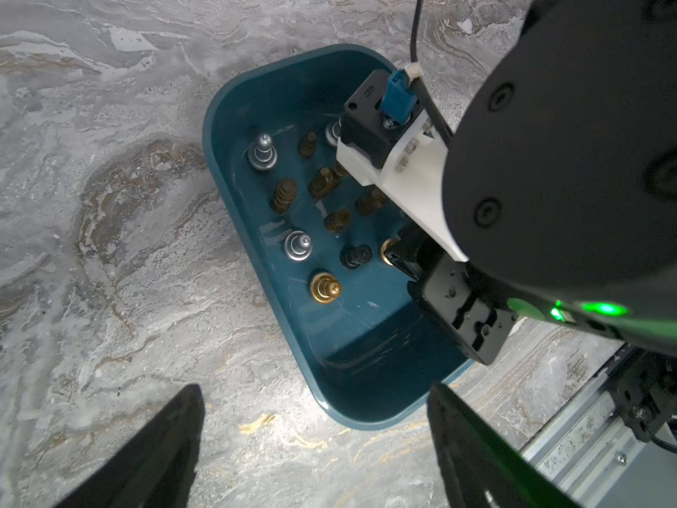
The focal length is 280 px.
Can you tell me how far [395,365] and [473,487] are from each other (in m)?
0.17

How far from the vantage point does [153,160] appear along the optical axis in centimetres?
21.6

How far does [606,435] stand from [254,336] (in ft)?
1.27

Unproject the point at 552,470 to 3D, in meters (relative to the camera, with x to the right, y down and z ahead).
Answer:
(0.212, 0.201, 0.310)

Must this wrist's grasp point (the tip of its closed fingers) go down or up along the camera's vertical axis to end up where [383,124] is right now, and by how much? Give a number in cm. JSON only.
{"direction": "up", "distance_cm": 10.7}

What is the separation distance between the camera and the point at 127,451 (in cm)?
6.5

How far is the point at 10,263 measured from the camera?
183 millimetres

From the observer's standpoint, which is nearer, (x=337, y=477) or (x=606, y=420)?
(x=337, y=477)

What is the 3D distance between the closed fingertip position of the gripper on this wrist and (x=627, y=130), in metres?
0.10

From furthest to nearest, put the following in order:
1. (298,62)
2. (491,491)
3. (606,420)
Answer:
(606,420) > (298,62) > (491,491)

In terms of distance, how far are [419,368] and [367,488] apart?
0.366 feet

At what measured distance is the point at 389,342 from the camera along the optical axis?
0.26m

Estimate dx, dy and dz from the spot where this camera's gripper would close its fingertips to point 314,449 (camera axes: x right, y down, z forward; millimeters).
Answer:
(-14, 103, 142)

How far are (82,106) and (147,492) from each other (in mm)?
262

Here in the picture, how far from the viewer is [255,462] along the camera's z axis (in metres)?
0.22

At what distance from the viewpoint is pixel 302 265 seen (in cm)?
24.5

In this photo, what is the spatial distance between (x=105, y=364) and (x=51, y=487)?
0.08 metres

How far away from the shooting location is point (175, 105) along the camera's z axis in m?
0.23

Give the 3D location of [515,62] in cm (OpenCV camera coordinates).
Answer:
(3.9, -4.0, 6.5)

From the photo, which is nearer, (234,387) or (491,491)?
(491,491)

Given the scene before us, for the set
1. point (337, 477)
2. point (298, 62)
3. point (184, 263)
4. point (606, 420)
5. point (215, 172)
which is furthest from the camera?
point (606, 420)

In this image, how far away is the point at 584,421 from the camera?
1.079 feet

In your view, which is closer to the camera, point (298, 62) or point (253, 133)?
point (298, 62)

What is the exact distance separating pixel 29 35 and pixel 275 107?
7.68 inches

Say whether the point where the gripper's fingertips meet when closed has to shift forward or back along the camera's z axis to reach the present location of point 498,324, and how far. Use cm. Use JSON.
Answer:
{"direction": "forward", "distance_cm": 6.4}

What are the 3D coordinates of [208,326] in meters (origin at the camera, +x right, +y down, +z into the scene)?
(-0.104, 0.053, 0.221)

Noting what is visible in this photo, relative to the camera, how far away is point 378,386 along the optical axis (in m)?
0.23
